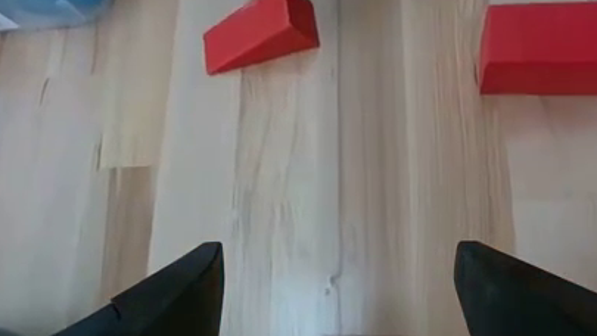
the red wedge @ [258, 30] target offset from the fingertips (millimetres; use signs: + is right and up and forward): [-29, 45, 163]
